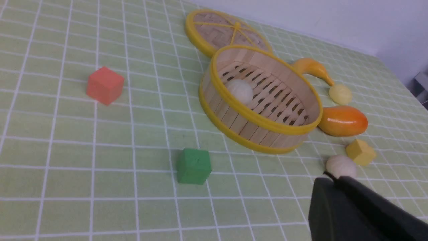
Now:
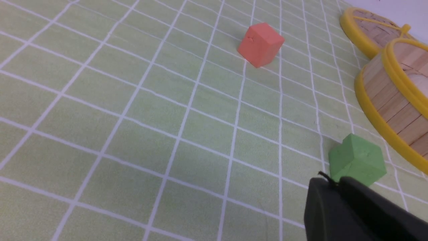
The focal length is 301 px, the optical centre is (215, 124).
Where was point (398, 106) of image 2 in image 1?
[224, 108]
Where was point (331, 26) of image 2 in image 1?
[177, 36]
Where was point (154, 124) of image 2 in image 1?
[17, 195]
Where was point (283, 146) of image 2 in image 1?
[137, 171]
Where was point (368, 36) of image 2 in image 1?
[207, 40]
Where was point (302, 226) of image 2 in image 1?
[156, 230]
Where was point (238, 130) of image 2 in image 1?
[95, 171]
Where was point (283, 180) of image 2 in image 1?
[138, 201]
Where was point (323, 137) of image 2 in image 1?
[171, 150]
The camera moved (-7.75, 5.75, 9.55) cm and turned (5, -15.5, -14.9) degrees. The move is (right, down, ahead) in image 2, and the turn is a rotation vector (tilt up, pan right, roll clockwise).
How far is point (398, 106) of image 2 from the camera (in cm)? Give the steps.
In image 1: (224, 108)
Lens distortion: small
With the camera's turn undone = (224, 108) rotated by (-5, 15.5, 14.9) degrees = (308, 148)
Shift in x = 308 - 398 = -90 px
Pixels from centre = 308 - 215 = 93 px
Depth = (focal length × move right - pixels from centre × move ahead) / shift = (301 × (-7.75) - 93 × 9.55) / (-90) = (-2332.75 - 888.15) / (-90) = -3220.9 / (-90) = 35.8 cm
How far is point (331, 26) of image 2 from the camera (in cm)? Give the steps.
In image 1: (177, 36)
Lens distortion: small
With the camera's turn undone = (177, 36) rotated by (-5, 15.5, 14.9) degrees = (278, 67)
Shift in x = 278 - 331 = -53 px
Pixels from centre = 278 - 215 = 63 px
Depth = (focal length × move right - pixels from centre × move ahead) / shift = (301 × (-7.75) - 63 × 9.55) / (-53) = (-2332.75 - 601.65) / (-53) = -2934.4 / (-53) = 55.4 cm
